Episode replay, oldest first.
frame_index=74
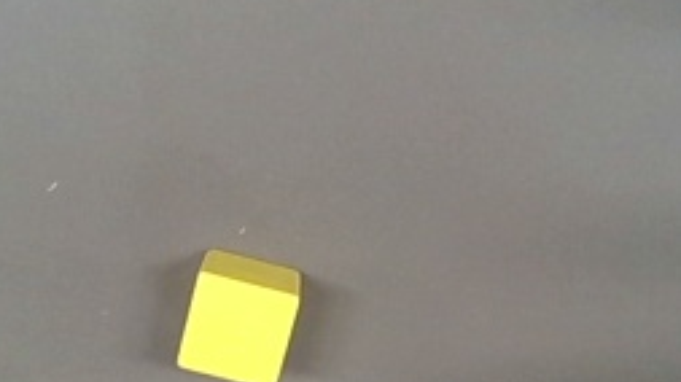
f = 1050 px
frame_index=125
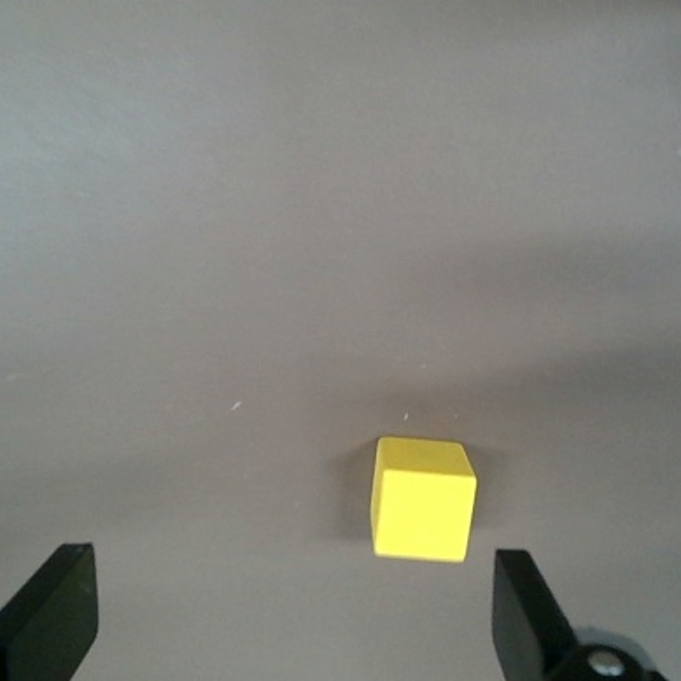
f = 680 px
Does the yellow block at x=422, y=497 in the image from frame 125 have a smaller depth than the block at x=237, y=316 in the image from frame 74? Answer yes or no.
Yes

